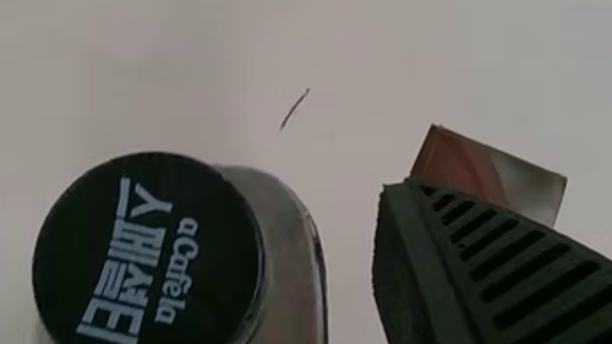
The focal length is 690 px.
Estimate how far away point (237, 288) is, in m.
0.110
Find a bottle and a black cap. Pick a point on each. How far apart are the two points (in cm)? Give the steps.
Bottle: at (180, 339), depth ≈ 10.8 cm
Black cap: at (149, 246), depth ≈ 11.3 cm
Difference in the image plane ≈ 1.5 cm
Depth difference = 11.3 - 10.8 = 0.5 cm
Distance = √(difference in the image plane² + depth difference²) = √(1.5² + 0.5²) = 1.6 cm
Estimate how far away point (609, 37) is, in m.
0.305
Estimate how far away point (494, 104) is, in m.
0.296
